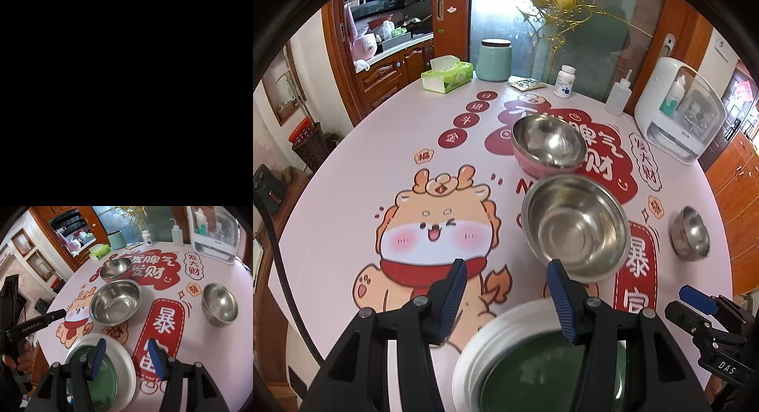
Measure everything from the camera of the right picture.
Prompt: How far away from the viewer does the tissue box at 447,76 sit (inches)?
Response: 16.1 inches

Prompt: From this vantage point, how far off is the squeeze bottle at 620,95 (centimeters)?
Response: 42.5 centimeters

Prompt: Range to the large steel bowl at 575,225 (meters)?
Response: 0.277 meters

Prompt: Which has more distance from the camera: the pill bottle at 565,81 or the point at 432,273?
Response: The pill bottle at 565,81

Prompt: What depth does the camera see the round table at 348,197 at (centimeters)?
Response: 26.5 centimeters

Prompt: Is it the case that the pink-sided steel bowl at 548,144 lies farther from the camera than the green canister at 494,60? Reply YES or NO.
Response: NO

